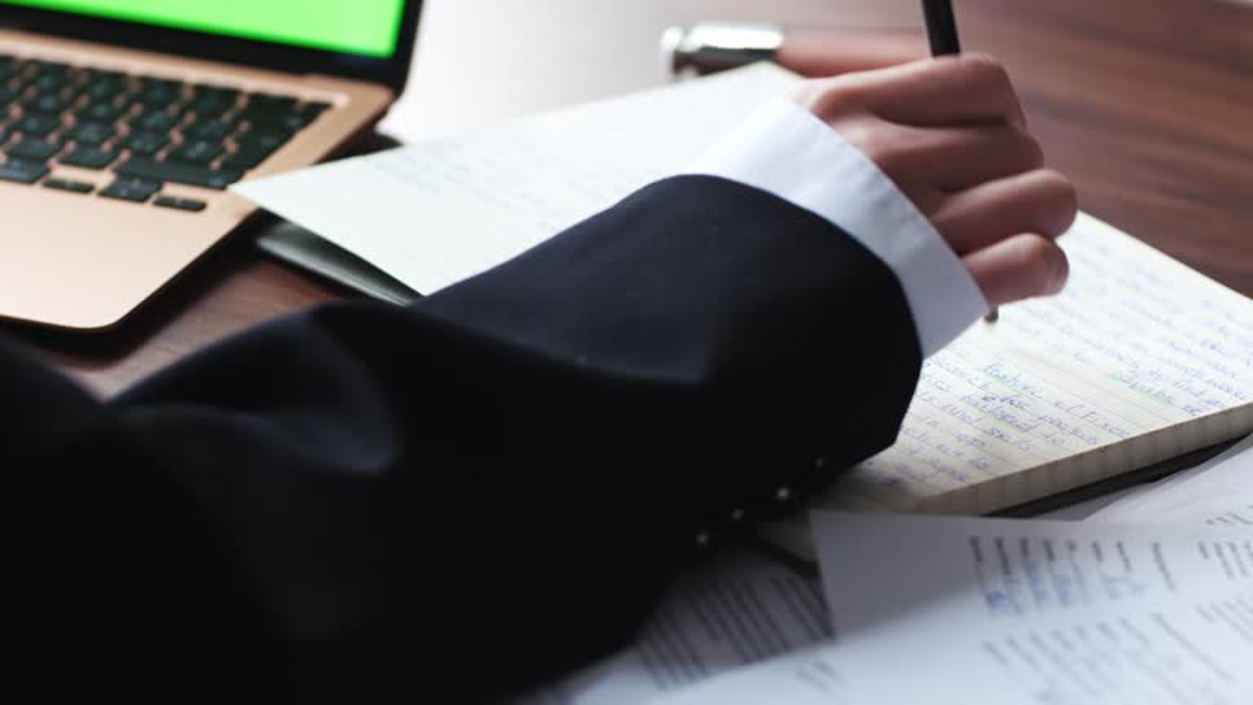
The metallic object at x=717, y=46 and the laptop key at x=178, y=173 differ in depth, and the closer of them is the laptop key.
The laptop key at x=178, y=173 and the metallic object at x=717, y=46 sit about 288mm from each other.
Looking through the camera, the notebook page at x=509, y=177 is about 789mm away.
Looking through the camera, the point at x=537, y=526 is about 566mm away.
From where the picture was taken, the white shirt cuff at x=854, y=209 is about 629mm away.
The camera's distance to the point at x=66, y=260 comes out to 717mm.
